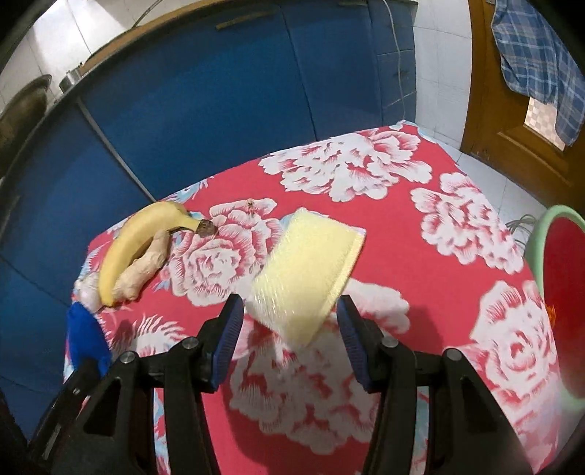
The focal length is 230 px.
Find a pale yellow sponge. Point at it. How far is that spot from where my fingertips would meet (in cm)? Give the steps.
Where the fingertips would meet: at (292, 303), depth ≈ 12.9 cm
Pale yellow sponge: at (303, 277), depth ≈ 13.9 cm
Forward = object depth - fingertip depth = 13.9 - 12.9 = 1.0 cm
Right of the fingertips ≈ 0.7 cm
Down from the fingertips ≈ -1.4 cm
Straight-line distance = sqrt(forward^2 + right^2 + down^2) = sqrt(1.0^2 + 0.7^2 + (-1.4)^2) = 1.9 cm
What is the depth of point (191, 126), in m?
0.386
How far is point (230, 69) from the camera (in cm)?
35.4
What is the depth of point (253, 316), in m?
0.146
